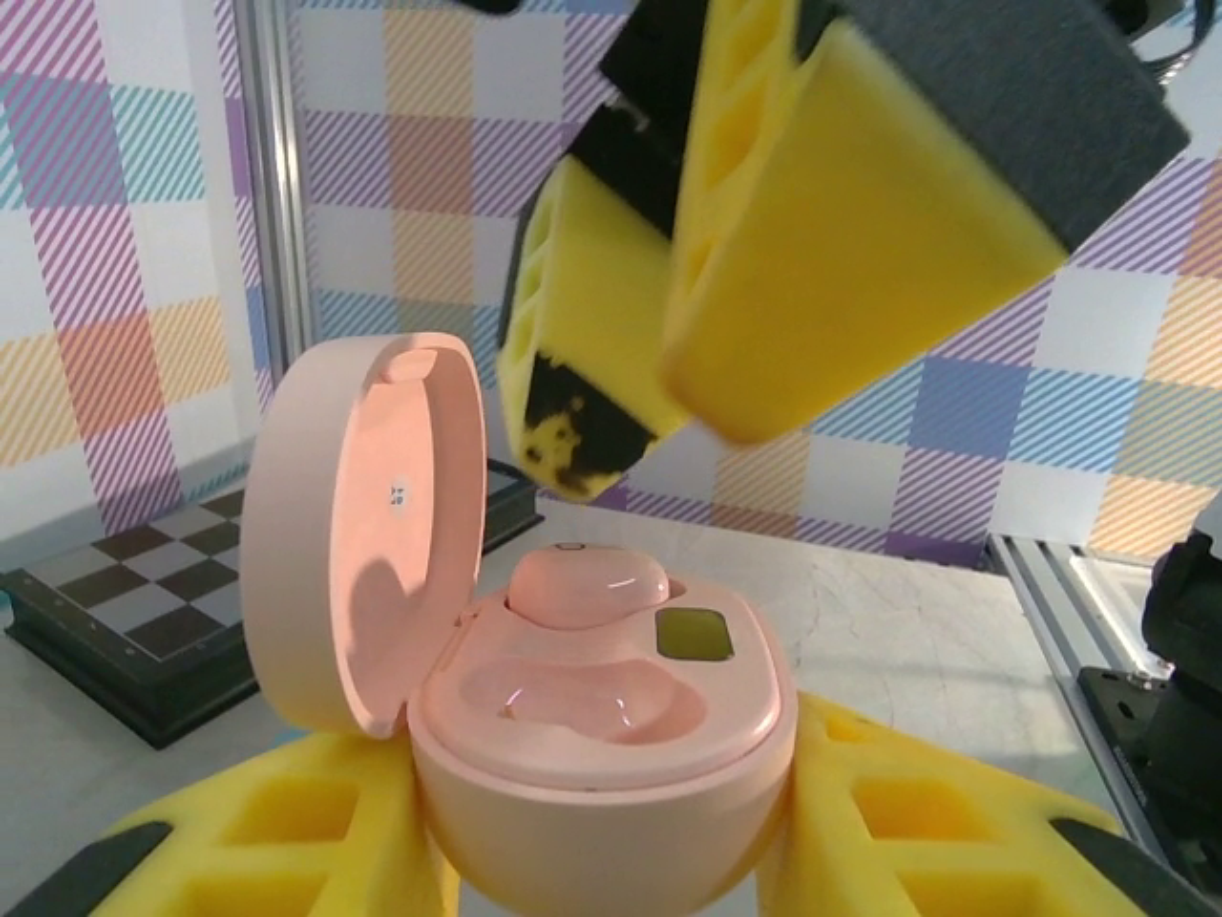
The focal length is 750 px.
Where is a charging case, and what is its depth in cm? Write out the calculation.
Position in the image: (611, 767)
Edge pixels: (264, 428), (745, 873)
Size in pixels = √((745 − 264)² + (873 − 428)²) = 655 px
Physical size ≈ 5.6 cm
Distance = focal length × physical size ÷ size in pixels = 750 × 5.6 ÷ 655 = 6.4 cm
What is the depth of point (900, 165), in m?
0.067
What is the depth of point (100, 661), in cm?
41.5
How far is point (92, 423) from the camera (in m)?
0.605
